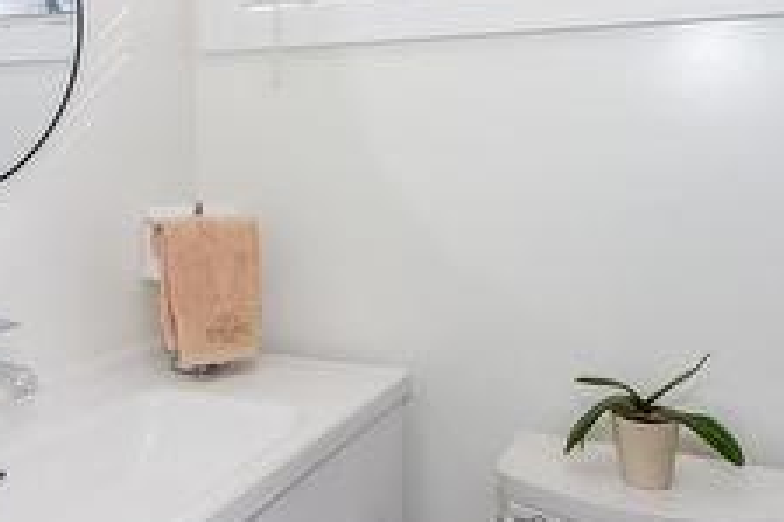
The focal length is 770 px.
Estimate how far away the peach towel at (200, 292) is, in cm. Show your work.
Edges: (206, 213), (206, 371)
Actual span ~ 27.5 cm
Apparent span = 371 - 213 = 158 px
Depth = focal length * actual span / apparent span = 770 * 27.5 / 158 = 134.0 cm
